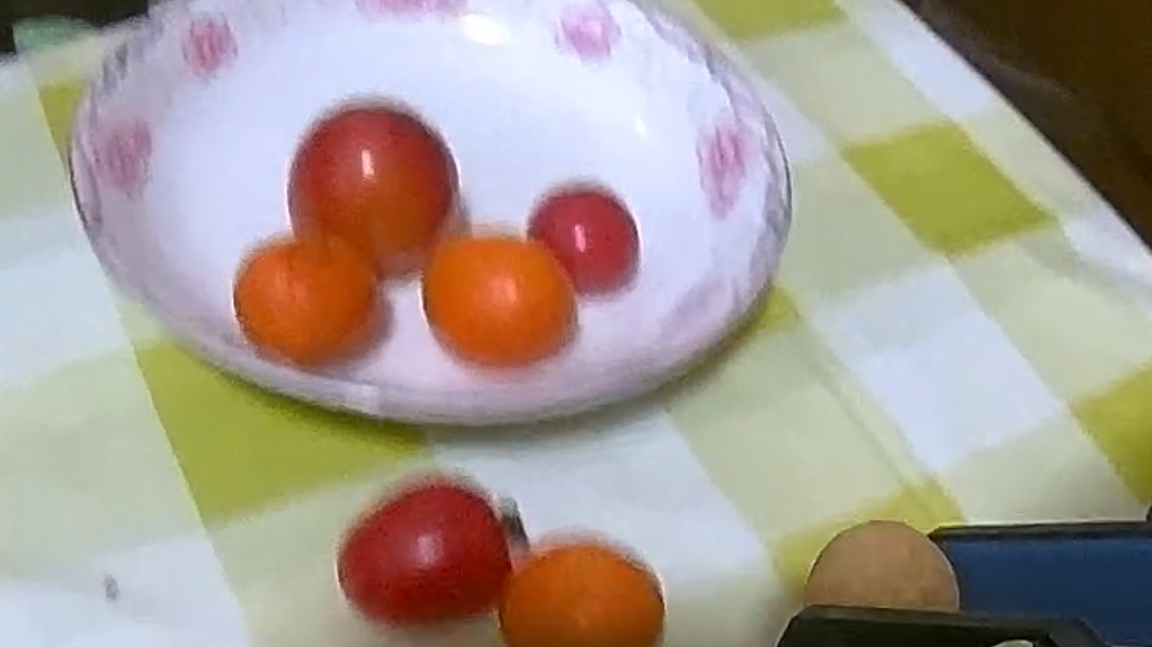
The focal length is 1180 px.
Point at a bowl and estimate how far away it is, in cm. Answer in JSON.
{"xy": [547, 75], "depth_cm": 34.1}
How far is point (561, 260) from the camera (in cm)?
28.1
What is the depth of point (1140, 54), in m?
0.669
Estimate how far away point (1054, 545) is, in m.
0.159
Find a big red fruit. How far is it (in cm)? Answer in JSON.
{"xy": [373, 174], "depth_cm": 26.9}
